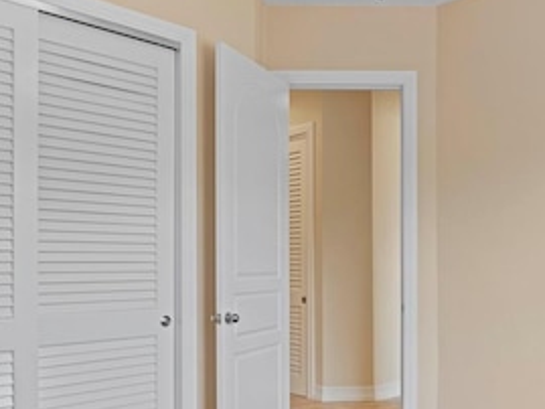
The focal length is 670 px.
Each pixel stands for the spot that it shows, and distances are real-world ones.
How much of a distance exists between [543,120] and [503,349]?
1288 mm

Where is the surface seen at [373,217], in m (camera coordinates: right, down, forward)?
(0.83, 0.11, 5.37)

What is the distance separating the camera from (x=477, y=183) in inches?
151

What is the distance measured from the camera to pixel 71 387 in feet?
10.3

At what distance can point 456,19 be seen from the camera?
400 cm

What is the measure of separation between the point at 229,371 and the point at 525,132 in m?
2.04

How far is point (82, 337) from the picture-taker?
316 centimetres

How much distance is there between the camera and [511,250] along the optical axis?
3614 mm

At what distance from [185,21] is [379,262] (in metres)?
2.59

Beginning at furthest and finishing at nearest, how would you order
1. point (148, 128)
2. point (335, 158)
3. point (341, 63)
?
point (335, 158)
point (341, 63)
point (148, 128)

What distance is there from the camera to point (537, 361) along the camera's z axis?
3445mm

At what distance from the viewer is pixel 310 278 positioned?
5520 mm

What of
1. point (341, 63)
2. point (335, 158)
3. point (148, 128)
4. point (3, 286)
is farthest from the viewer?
point (335, 158)

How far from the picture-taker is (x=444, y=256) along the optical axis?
4.00 metres

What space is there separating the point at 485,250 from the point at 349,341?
186 centimetres

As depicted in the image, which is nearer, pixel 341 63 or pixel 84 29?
pixel 84 29

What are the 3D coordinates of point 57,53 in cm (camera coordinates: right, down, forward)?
(-93, -66, 318)

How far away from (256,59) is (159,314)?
1.56m

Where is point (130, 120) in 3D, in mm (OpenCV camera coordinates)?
(-667, -395, 3400)

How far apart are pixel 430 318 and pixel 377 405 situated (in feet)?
4.42

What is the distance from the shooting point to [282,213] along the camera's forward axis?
398 centimetres

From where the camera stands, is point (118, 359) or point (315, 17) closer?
point (118, 359)
